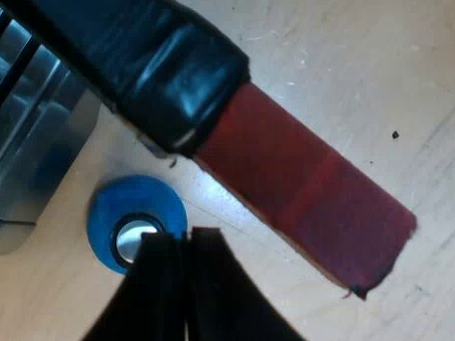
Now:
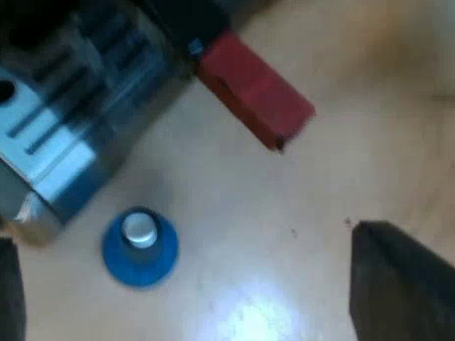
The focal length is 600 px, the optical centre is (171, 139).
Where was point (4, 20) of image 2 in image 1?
out of view
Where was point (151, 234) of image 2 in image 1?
hidden
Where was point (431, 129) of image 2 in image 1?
out of view
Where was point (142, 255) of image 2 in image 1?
hidden
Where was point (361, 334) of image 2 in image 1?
on the gripper
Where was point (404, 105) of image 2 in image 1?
out of view
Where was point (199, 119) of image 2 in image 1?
hidden
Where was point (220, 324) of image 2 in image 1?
hidden
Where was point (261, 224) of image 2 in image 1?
hidden
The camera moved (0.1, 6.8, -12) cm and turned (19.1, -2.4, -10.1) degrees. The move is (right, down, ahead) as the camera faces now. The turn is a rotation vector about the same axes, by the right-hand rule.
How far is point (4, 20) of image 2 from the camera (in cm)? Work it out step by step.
In image 1: out of view, so can't triangulate
Depth by eye ≈ 39.0 cm
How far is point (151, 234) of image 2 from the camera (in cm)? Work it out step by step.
In image 1: hidden, so can't triangulate
Depth by eye ≈ 33.9 cm
